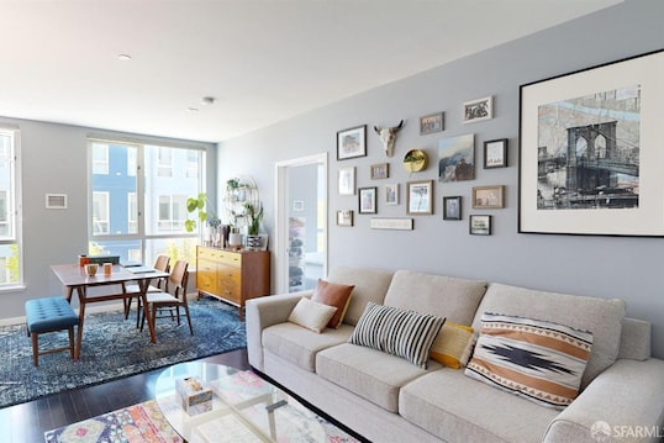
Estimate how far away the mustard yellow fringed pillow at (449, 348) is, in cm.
221.1
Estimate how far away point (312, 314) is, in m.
2.938
